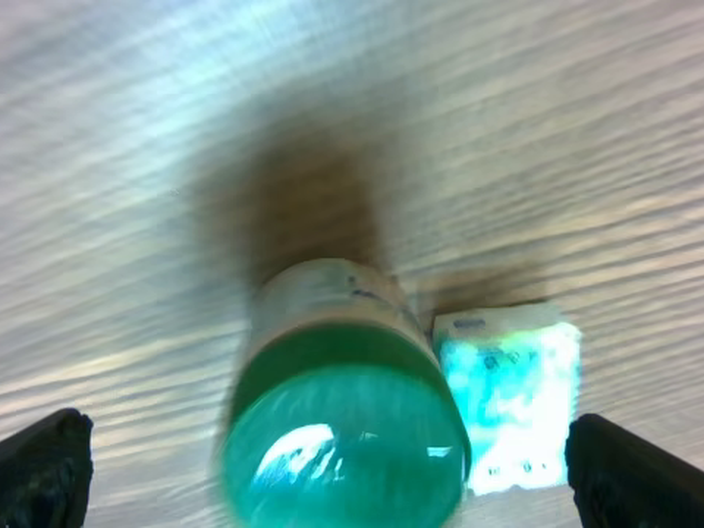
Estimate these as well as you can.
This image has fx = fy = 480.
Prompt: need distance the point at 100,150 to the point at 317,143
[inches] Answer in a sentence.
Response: The point at 100,150 and the point at 317,143 sit about 3.1 inches from each other.

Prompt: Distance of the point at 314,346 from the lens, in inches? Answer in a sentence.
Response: The distance between the lens and the point at 314,346 is 4.7 inches.

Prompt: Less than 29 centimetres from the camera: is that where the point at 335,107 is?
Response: Yes

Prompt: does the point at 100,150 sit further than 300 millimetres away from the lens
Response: No

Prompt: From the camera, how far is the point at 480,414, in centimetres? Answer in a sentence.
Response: In this image, the depth of the point at 480,414 is roughly 18.4 centimetres.

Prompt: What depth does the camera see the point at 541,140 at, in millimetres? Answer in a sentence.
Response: Seen from the camera, the point at 541,140 lies at a depth of 180 millimetres.

